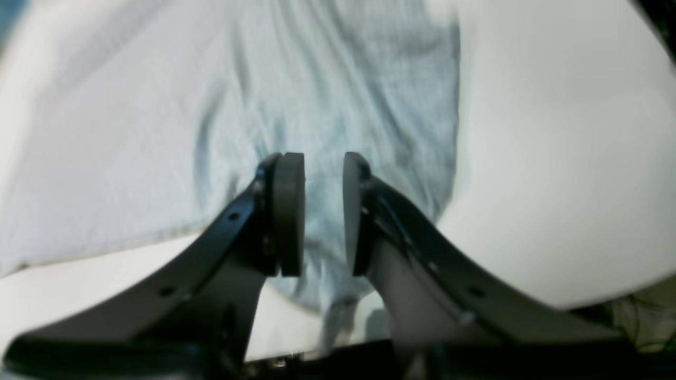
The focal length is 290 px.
Comparing how far pixel column 109, row 53 and pixel column 274, row 345 are from the camera, the nearer is pixel column 274, row 345.
From the viewpoint of this photo, pixel column 72, row 42 is 48.7 cm away.
The depth of pixel column 233, row 144 is 33.0 cm.
Along the viewing axis, pixel column 44, row 37 lies beyond pixel column 489, row 265 by 28.5 cm.
The real-world distance between pixel column 87, row 30 and pixel column 489, row 265 is approximately 69.8 cm.
Along the camera's viewing axis, pixel column 87, row 30 is 49.2 cm out.
